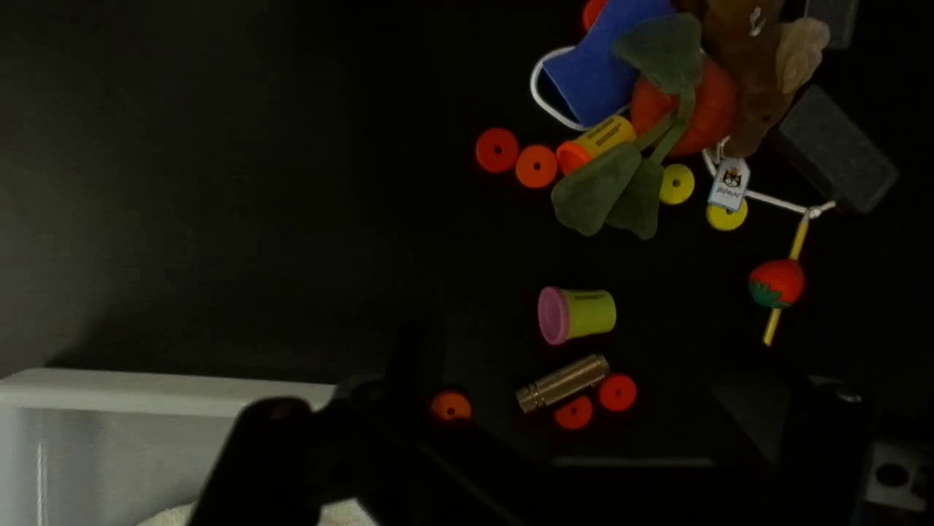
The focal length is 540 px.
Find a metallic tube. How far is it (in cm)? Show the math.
Position in the image: (561, 383)
Edges: (518, 404), (607, 362)
Span in the image = sqrt((607 - 518)**2 + (404 - 362)**2) = 98 px
Physical span ~ 9.0 cm
Depth = focal length * physical span / span in the image = 540 * 9.0 / 98 = 49.6 cm
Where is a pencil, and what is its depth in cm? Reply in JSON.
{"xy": [799, 239], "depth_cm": 49.9}
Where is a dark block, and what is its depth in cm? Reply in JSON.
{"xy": [835, 150], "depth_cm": 47.5}
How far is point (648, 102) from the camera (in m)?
0.41
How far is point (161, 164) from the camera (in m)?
0.41
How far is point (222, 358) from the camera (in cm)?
45.1
